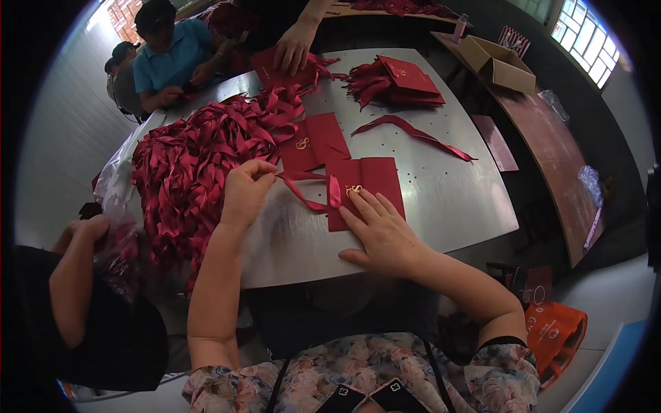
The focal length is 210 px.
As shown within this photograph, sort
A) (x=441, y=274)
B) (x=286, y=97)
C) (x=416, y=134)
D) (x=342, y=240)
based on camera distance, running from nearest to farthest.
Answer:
(x=441, y=274), (x=342, y=240), (x=416, y=134), (x=286, y=97)

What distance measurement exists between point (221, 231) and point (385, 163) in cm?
32.4

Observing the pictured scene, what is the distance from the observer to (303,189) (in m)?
0.40

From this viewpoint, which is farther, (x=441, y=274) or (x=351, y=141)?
(x=351, y=141)

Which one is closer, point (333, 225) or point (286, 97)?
point (333, 225)

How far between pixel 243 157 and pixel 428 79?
1.722 ft

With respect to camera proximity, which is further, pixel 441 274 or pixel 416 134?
pixel 416 134

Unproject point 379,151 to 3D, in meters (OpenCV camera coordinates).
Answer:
(0.085, -0.140, 0.418)

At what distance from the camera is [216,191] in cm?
36.8

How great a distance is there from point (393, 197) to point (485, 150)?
0.29 meters

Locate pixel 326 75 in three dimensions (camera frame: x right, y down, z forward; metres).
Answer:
(-0.035, -0.415, 0.511)

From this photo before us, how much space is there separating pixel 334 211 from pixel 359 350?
0.867 feet

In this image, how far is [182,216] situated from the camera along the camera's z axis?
0.35 m

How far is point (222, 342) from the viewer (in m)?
0.26

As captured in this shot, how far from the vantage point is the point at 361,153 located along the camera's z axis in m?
0.42

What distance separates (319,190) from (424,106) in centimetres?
34.3

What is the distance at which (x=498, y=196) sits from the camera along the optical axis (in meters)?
0.37

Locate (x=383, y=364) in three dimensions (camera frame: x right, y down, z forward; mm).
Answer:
(71, 234, 277)

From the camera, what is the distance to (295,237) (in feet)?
1.25

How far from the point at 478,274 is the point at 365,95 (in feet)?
1.49

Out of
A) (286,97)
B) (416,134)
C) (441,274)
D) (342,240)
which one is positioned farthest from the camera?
(286,97)

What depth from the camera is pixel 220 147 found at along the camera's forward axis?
398mm

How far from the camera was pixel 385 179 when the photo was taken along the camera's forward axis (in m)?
0.40
